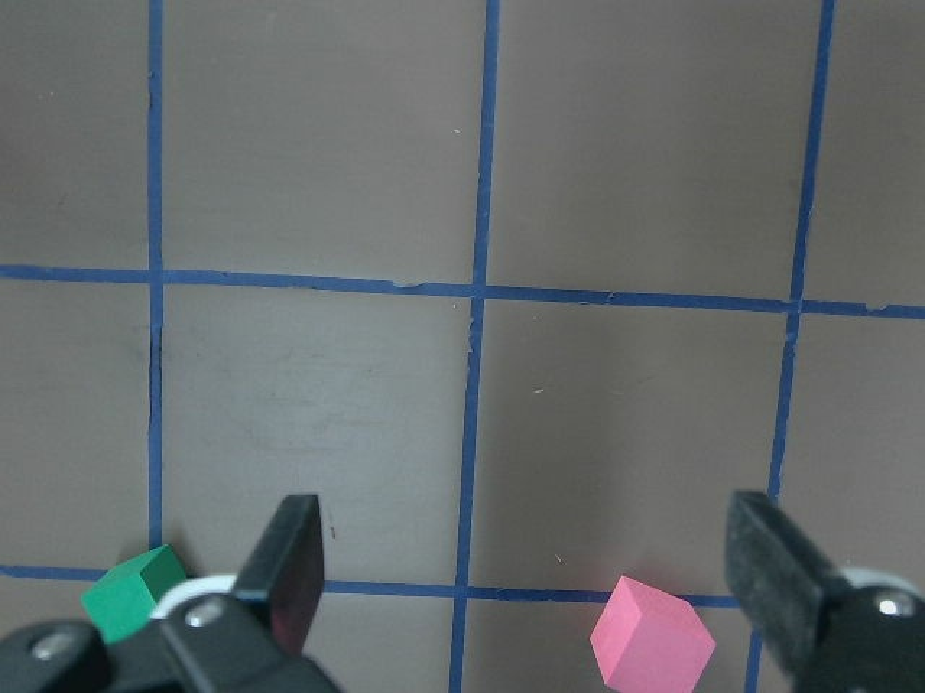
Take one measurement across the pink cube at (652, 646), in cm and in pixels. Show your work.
True size: about 7.9 cm
Edges: (599, 620), (701, 671)
Size in pixels = sqrt((701 - 599)^2 + (671 - 620)^2) = 114 px
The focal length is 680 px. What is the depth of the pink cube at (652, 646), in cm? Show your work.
Depth = focal length * true size / size in pixels = 680 * 7.9 / 114 = 47.1 cm
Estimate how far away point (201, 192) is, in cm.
49.0
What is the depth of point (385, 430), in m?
0.514
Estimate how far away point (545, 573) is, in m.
0.529
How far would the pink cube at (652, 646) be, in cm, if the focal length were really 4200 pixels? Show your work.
Depth = focal length * true size / size in pixels = 4200 * 7.9 / 114 = 291.1 cm
